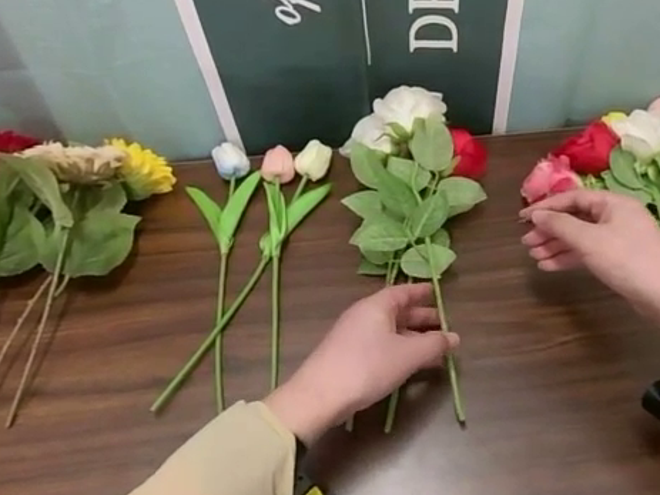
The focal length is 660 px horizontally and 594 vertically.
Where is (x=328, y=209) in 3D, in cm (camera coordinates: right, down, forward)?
(0.0, -4.4, 67.2)

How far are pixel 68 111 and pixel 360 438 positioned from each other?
0.449 meters

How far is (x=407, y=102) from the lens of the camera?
0.626 m

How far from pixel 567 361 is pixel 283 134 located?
391mm

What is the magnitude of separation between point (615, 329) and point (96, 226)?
0.483m

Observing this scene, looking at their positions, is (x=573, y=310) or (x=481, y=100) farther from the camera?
(x=481, y=100)

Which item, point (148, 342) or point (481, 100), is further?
point (481, 100)

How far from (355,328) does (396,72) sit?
32.8cm

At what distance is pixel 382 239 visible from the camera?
1.934ft

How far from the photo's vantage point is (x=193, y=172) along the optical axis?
0.722 meters

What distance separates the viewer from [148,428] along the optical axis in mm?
558

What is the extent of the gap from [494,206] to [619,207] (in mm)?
215

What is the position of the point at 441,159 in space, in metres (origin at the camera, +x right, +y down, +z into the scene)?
(0.107, -0.094, 0.620)

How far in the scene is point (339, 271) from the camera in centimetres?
63.2

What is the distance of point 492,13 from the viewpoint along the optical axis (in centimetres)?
59.4

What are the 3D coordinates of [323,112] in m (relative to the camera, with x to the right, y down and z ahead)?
(-0.006, -0.157, 0.682)

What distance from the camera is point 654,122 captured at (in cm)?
62.9

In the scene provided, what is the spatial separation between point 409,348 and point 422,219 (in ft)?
0.563

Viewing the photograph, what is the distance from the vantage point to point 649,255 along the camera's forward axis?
428 millimetres

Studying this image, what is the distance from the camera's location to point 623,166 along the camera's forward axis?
62.5cm
